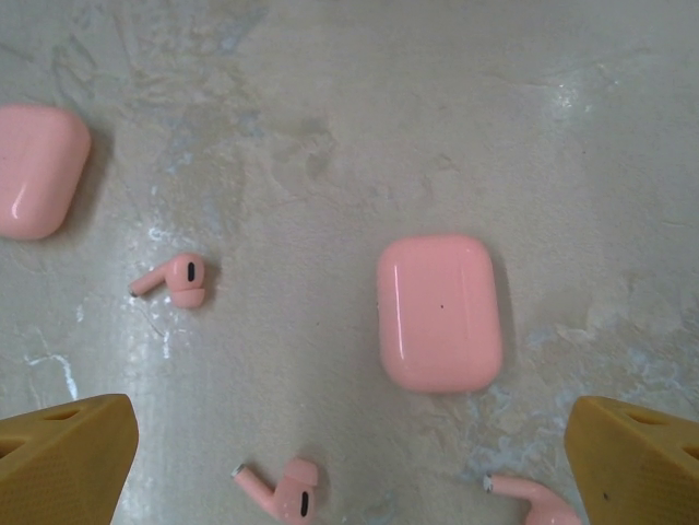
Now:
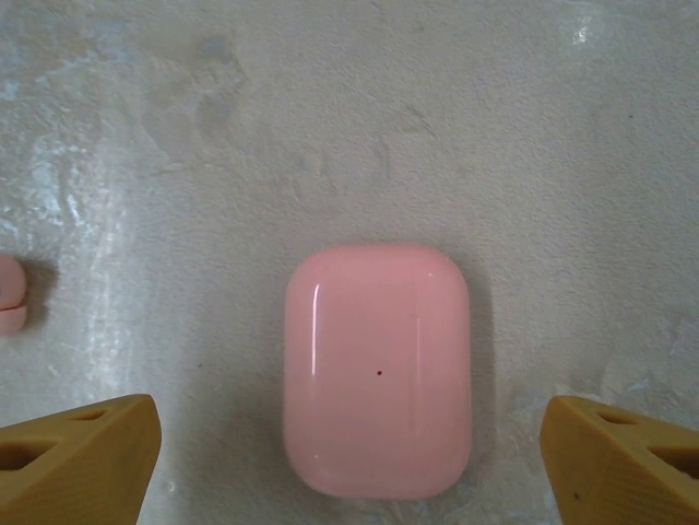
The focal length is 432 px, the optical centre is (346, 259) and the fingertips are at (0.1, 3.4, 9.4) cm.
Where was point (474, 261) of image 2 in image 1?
[492, 248]
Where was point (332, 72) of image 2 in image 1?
[390, 136]
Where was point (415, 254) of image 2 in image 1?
[457, 239]
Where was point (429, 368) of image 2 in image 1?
[473, 306]
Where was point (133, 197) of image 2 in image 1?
[267, 219]
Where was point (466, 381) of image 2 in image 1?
[496, 318]
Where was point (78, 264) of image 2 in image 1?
[234, 262]
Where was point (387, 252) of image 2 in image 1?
[438, 238]
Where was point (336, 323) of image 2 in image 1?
[411, 282]
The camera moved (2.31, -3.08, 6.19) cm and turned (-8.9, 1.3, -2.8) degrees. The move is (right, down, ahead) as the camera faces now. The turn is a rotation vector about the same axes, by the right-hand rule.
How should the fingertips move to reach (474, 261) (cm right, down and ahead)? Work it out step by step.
In image 1: (492, 248)
Lens distortion: small
Without the rotation = (492, 248) rotated by (8.9, -1.3, 2.8) degrees = (485, 187)
Parallax in y = 187 − 261 = -74 px
Pixels from centre = 187 − 259 = -72 px
Depth = (focal length × move down − pixels from centre × move ahead) ÷ parallax = (432 × (-3.08) − (-72) × 6.19) ÷ (-74) = (-1330.56 − (-445.68)) ÷ (-74) = -884.88 ÷ (-74) = 12.0 cm
Right of the camera = (x − centre x) × depth ÷ focal length = (474 − 346) × 12.0 ÷ 432 = 3.6 cm
Down from the camera = (y − centre y) × depth ÷ focal length = (261 − 259) × 12.0 ÷ 432 = 0.1 cm
Offset = (right, down, depth) − fingertips = (3.6, 0.1, 12.0) − (0.1, 3.4, 9.4) = (3.5, -3.3, 2.6) cm
Would the fingertips close on that exact spot? no
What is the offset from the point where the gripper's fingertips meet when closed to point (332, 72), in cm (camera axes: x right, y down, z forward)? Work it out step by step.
In image 1: (390, 136)
Lens distortion: small
Without the rotation = (390, 136) rotated by (8.9, -1.3, 2.8) degrees = (390, 62)
Parallax in x = 390 − 332 = 58 px
Pixels from centre = 390 − 346 = 44 px
Depth = (focal length × move right − pixels from centre × move ahead) ÷ parallax = (432 × 2.31 − 44 × 6.19) ÷ 58 = (997.92 − 272.36) ÷ 58 = 725.56 ÷ 58 = 12.5 cm
Right of the camera = (x − centre x) × depth ÷ focal length = (332 − 346) × 12.5 ÷ 432 = -0.4 cm
Down from the camera = (y − centre y) × depth ÷ focal length = (72 − 259) × 12.5 ÷ 432 = -5.4 cm
Offset = (right, down, depth) − fingertips = (-0.4, -5.4, 12.5) − (0.1, 3.4, 9.4) = (-0.5, -8.8, 3.1) cm
Would the fingertips close on that exact spot? no
